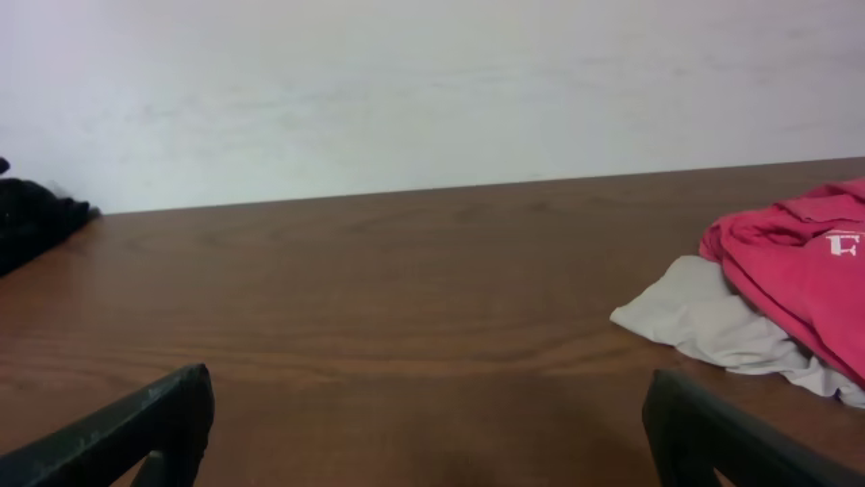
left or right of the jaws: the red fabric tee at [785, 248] right
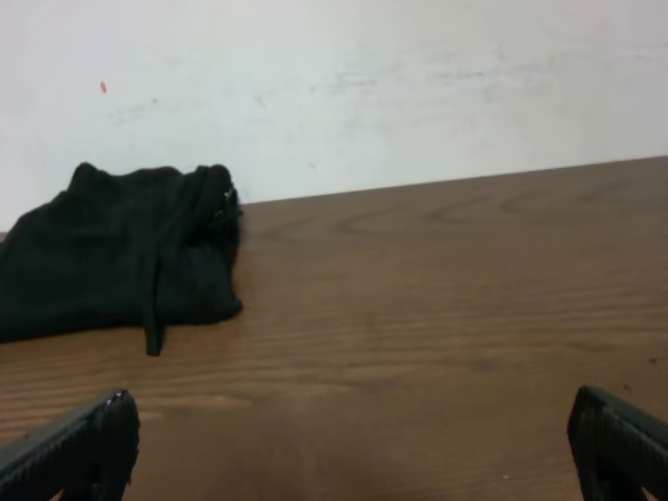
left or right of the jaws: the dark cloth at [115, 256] left
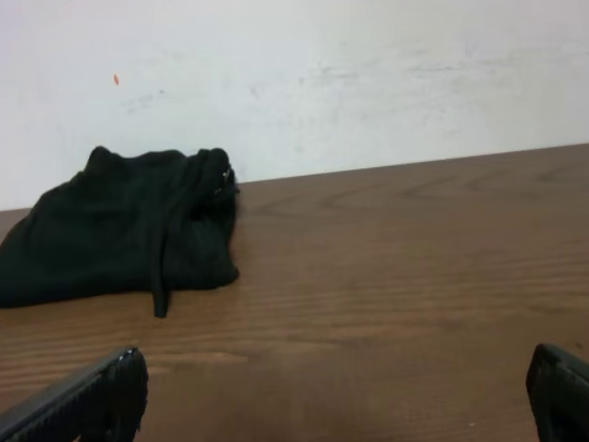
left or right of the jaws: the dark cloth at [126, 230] left
